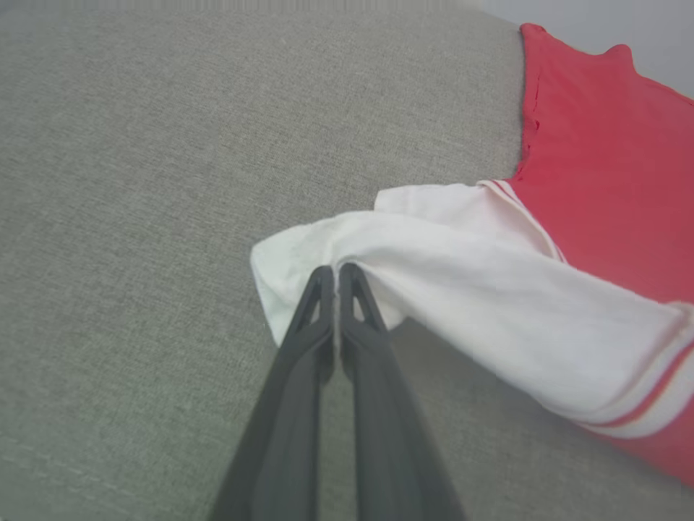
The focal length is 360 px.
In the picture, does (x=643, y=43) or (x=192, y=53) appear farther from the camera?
(x=643, y=43)

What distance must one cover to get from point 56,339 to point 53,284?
0.90 inches

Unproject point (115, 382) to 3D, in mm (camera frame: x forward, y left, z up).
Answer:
(123, 80, -42)

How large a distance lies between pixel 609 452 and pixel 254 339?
148 millimetres

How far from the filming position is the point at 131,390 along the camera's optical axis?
123 mm

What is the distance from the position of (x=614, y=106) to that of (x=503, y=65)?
9.2 centimetres

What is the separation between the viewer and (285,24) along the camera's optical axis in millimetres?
250

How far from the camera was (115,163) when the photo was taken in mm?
164

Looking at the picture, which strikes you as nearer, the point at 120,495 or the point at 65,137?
the point at 120,495

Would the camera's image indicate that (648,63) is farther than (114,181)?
Yes

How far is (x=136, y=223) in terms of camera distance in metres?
0.152

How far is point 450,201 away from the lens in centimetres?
15.7

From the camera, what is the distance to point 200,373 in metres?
0.129

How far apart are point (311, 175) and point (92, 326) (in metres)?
0.111

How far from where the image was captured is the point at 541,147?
0.704 ft

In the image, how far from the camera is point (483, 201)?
0.523 feet

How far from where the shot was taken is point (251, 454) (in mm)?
56

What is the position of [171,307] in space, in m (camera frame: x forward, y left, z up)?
(0.138, 0.068, -0.018)

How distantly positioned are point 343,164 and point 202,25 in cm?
15.7

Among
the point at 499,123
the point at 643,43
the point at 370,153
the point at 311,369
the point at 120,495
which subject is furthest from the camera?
the point at 643,43

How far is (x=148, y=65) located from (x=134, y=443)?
200 mm

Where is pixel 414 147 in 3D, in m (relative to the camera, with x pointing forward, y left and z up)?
(0.198, -0.038, 0.064)

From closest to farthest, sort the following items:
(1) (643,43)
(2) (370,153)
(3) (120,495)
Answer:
(3) (120,495) → (2) (370,153) → (1) (643,43)
